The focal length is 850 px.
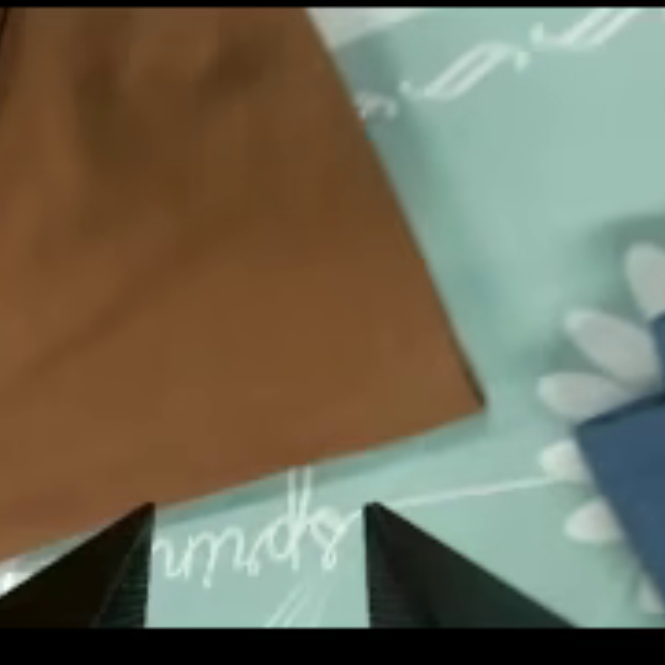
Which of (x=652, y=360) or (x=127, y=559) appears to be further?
(x=652, y=360)

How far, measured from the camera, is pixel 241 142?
9.99 inches

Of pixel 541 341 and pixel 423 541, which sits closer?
pixel 423 541

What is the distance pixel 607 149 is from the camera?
223 mm

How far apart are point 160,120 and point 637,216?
0.457 feet

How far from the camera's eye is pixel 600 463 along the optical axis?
228 millimetres

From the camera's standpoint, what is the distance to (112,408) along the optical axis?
0.959 ft

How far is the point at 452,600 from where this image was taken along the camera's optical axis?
0.142 m

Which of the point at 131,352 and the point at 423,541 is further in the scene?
the point at 131,352

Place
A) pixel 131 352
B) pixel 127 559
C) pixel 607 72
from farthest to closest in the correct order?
pixel 131 352, pixel 607 72, pixel 127 559

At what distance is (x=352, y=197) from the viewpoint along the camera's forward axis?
0.810 feet

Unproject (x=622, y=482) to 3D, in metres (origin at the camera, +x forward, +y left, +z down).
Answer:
(0.226, -0.074, 0.039)

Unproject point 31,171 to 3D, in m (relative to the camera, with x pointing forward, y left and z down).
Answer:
(0.280, 0.102, -0.055)

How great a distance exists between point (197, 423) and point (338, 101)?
113 millimetres

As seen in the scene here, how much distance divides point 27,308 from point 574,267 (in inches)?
7.23

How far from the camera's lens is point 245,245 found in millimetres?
261

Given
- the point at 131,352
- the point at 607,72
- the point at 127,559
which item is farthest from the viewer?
the point at 131,352

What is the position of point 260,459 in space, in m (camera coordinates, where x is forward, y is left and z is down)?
(0.276, 0.024, 0.042)

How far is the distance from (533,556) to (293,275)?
0.358 ft

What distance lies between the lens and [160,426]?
0.287 m

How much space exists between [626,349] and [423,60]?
0.307 ft

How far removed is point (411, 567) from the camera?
0.158m

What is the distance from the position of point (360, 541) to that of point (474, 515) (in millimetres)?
38
